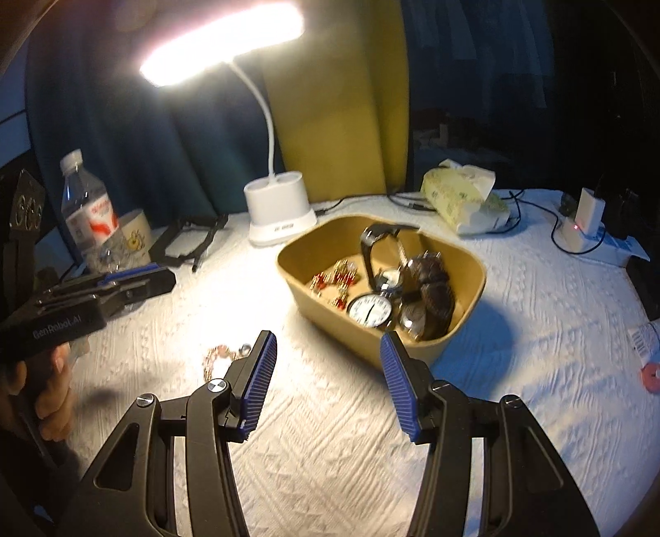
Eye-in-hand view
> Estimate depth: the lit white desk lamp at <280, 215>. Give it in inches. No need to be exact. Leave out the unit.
14
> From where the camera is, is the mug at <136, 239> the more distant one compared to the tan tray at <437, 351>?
Yes.
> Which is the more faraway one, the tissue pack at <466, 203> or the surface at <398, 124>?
surface at <398, 124>
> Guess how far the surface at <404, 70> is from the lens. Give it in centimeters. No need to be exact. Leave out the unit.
26
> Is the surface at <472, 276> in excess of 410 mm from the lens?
No.
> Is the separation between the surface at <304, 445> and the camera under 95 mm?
No.
